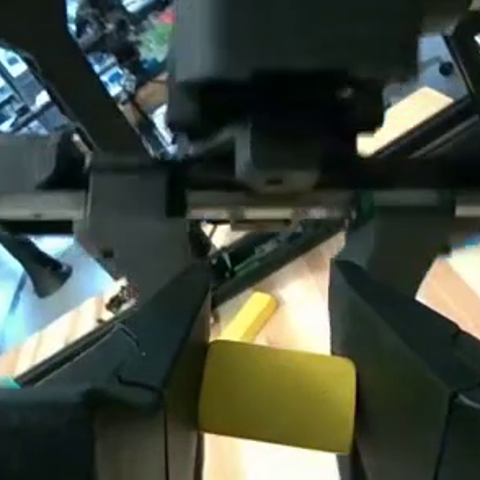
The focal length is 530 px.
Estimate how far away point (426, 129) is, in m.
0.575
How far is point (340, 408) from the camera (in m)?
0.087
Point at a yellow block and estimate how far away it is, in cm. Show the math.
Location: (276, 397)
Endpoints: (272, 441), (287, 349)
Apparent size = sqrt((287 - 272)^2 + (441 - 349)^2) = 93 px
Real size ≈ 1.5 cm
Distance from the camera = focal length * real size / apparent size = 530 * 1.5 / 93 = 8.5 cm
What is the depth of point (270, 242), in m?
0.590
